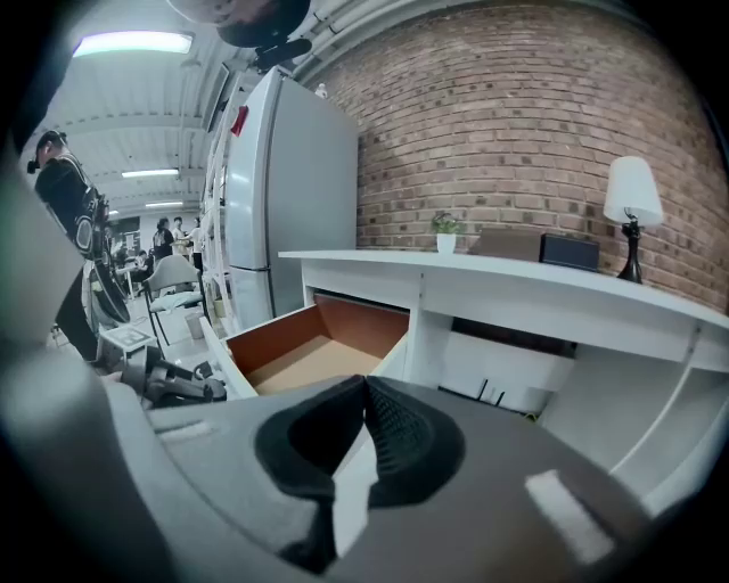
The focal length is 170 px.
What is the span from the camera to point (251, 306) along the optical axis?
0.635 meters

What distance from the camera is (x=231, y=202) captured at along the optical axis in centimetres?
63.7

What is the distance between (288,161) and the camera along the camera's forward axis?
0.531 m

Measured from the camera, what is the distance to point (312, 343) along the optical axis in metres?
0.452

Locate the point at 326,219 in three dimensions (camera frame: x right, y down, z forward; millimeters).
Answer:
(-178, -312, 738)

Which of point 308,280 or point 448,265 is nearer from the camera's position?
point 448,265

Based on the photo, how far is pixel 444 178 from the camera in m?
0.651

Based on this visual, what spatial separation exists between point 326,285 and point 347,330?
0.419ft

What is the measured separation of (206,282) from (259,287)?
65.19 inches

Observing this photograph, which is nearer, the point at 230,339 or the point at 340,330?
the point at 230,339

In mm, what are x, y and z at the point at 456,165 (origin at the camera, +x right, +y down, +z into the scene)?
(390, -533, 608)

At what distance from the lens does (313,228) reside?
69.2 cm

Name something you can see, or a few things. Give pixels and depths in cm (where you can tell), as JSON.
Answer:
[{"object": "lamp", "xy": [631, 204]}, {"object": "open drawer", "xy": [299, 362], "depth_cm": 37.3}, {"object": "refrigerator", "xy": [291, 193], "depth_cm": 57.3}]

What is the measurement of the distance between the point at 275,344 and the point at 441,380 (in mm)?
786

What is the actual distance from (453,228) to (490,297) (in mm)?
436

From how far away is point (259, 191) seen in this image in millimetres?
479

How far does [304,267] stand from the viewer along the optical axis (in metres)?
0.442

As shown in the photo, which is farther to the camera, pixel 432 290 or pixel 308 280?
pixel 308 280
